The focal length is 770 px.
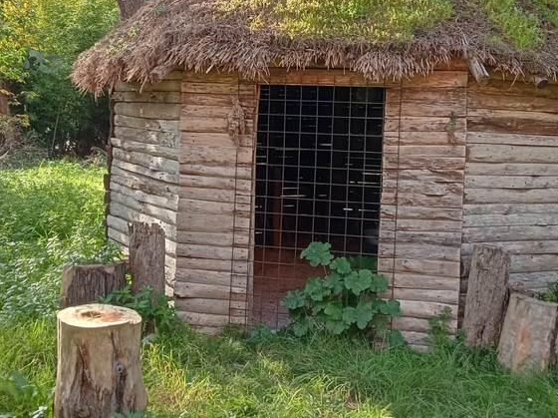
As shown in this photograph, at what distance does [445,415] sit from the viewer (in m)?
4.88

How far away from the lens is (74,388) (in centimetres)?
405

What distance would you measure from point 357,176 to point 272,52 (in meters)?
4.01

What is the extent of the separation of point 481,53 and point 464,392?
2.42m

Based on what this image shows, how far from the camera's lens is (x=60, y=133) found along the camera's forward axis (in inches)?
749

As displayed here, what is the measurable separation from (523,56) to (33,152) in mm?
13862

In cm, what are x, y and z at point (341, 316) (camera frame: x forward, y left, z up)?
(596, -48, -82)

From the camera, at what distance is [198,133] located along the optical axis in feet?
20.5

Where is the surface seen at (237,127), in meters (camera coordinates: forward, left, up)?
(6.10, 0.33, 0.66)

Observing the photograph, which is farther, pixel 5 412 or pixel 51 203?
pixel 51 203

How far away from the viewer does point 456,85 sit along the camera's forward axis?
5817 mm

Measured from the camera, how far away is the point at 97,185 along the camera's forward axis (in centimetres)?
1271

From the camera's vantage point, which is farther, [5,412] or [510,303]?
[510,303]

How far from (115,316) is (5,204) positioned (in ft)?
20.1

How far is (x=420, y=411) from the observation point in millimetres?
4922

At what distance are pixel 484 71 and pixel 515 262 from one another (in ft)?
5.46

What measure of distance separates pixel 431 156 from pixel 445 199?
0.35 m

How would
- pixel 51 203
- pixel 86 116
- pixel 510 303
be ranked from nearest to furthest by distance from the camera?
pixel 510 303 < pixel 51 203 < pixel 86 116

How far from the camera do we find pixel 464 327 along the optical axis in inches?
231

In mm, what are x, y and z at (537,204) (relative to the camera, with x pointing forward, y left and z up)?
(6307, -2137, 44)

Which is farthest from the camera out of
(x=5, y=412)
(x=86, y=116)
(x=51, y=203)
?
(x=86, y=116)

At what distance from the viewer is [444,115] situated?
585cm

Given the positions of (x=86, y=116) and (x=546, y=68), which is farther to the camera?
(x=86, y=116)
